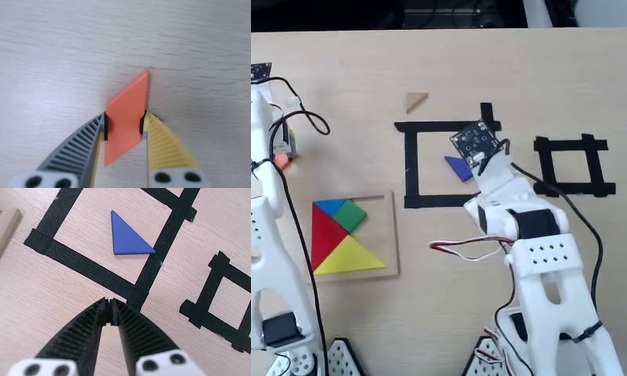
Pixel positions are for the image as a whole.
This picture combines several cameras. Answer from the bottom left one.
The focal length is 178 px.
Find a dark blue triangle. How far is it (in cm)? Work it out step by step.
Pixel: (128, 236)
Endpoints: (113, 252), (134, 230)
Span in pixels = √((134 − 113)² + (252 − 230)²) = 30 px
Physical span ≈ 3.3 cm
Depth = focal length × physical span / span in pixels = 178 × 3.3 / 30 = 19.6 cm
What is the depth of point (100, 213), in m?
0.197
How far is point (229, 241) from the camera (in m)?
0.230
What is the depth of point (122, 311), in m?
0.120
